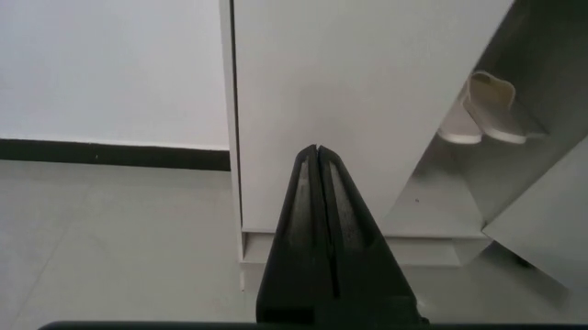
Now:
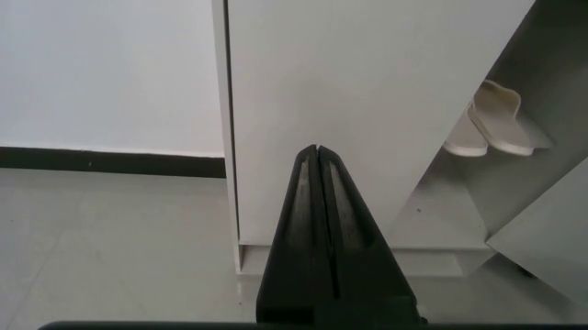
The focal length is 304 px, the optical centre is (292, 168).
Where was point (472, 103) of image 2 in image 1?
[468, 94]
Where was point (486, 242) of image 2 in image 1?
[482, 230]
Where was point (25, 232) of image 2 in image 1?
[35, 222]
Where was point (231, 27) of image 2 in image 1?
[238, 17]
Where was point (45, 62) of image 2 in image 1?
[55, 57]
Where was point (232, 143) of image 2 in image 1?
[237, 129]
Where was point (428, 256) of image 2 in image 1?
[426, 245]
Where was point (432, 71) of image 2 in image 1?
[425, 59]
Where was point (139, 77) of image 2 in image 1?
[145, 71]
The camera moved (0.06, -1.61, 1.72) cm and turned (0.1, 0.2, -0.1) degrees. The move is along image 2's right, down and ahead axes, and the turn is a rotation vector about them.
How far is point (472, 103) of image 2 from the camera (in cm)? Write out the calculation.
In image 1: (468, 94)
Lens distortion: small
Corrected for the turn = (468, 94) rotated by (-0.1, -0.2, 0.1) degrees = (467, 95)
Disparity in y = 95 - 103 = -8 px, too small to triangulate
Depth ≈ 45.0 cm
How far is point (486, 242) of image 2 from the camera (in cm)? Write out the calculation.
In image 1: (482, 230)
Lens distortion: small
Corrected for the turn = (482, 230) rotated by (-0.1, -0.2, 0.1) degrees = (480, 231)
Disparity in y = 231 - 242 = -11 px
Pixels from centre = 231 - 168 = 63 px
Depth = (focal length · move down - pixels from centre · move ahead) / disparity = (304 · (-1.61) - 63 · 1.72) / (-11) = (-489.44 - 108.36) / (-11) = -597.8 / (-11) = 54.3 cm
